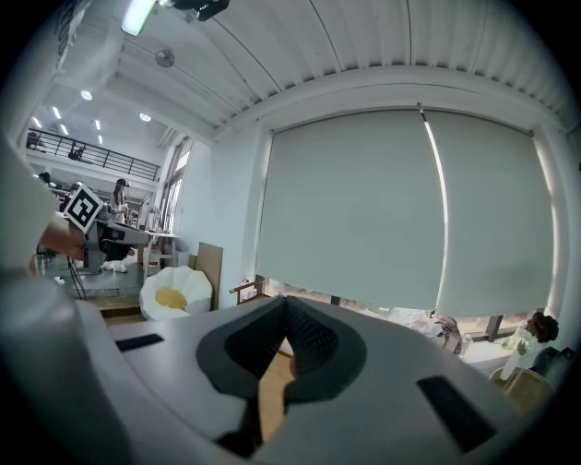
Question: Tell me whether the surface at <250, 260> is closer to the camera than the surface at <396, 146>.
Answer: No.

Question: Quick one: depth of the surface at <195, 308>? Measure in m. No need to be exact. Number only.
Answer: 1.3

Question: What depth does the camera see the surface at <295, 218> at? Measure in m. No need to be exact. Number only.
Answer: 1.3

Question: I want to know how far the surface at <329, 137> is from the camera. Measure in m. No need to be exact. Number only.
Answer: 1.2

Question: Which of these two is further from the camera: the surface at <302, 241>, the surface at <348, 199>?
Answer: surface at <302, 241>

